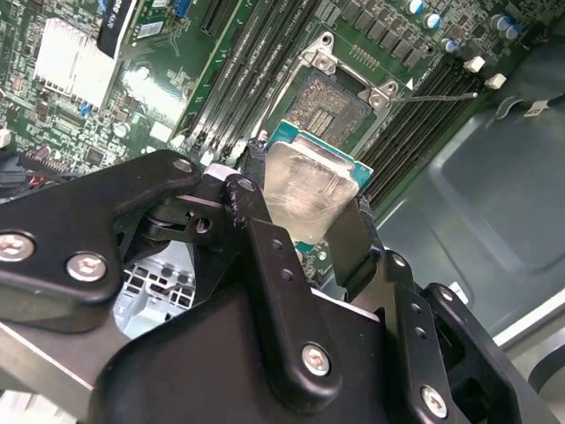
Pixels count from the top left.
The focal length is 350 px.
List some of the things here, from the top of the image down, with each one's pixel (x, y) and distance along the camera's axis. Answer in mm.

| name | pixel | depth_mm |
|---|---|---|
| blue capacitor | [432, 21] | 213 |
| blue capacitor | [500, 22] | 214 |
| blue capacitor | [512, 33] | 218 |
| blue capacitor | [449, 46] | 220 |
| metal CPU socket | [321, 108] | 246 |
| black RAM slot | [406, 140] | 261 |

